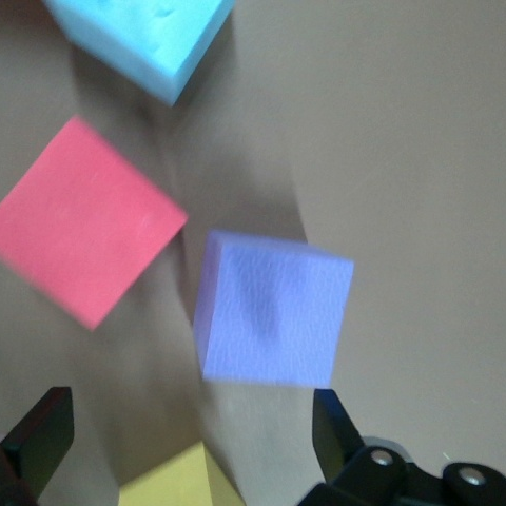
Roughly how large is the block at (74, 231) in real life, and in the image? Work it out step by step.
True size ≈ 6.2 cm
Edge pixels: (31, 283), (131, 166)
Size in the image = sqrt((131 - 31)^2 + (283 - 166)^2) = 154 px
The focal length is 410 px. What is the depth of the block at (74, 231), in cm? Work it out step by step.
Distance = focal length * true size / size in the image = 410 * 6.2 / 154 = 16.5 cm
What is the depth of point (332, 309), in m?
0.183
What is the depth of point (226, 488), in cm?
24.7
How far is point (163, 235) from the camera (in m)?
0.168
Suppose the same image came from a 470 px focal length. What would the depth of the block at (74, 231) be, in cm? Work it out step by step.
Distance = focal length * true size / size in the image = 470 * 6.2 / 154 = 18.9 cm
